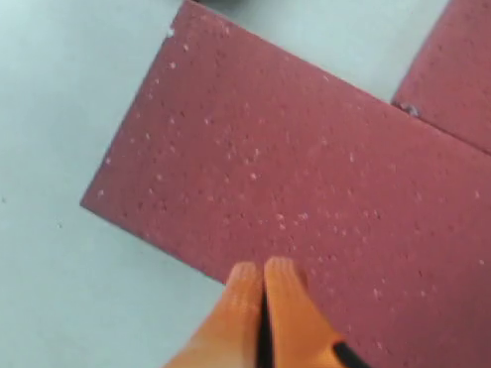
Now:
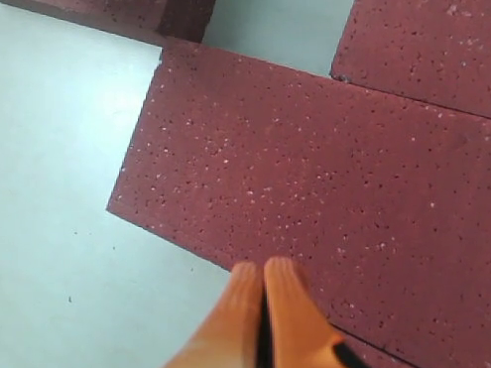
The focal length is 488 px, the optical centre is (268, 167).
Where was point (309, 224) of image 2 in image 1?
[347, 262]
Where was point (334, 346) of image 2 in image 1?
on the gripper
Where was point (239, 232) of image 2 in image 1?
[263, 258]
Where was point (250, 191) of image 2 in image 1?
[280, 215]
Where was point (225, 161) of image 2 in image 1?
[253, 175]
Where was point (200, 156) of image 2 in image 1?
[220, 163]
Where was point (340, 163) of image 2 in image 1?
[393, 204]
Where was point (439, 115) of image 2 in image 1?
out of view
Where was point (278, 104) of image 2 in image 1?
[328, 122]
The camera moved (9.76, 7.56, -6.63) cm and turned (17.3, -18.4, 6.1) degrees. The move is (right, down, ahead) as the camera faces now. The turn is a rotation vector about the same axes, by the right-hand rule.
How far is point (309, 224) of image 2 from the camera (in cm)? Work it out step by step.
Match in image 1: (347, 262)
Lens distortion: small
Without the rotation = (347, 262) rotated by (-17.3, 18.4, -6.1) degrees = (568, 434)
Disparity in x = 568 - 309 = 259 px
Pixels from centre = 568 - 268 = 300 px
Depth = (focal length · move right - pixels from centre · move ahead) / disparity = (488 · 9.76 - 300 · (-6.63)) / 259 = (4762.88 - (-1989)) / 259 = 6751.88 / 259 = 26.1 cm
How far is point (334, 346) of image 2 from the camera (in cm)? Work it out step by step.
Match in image 1: it moves with the camera, so can't triangulate
Depth ≈ 8.0 cm
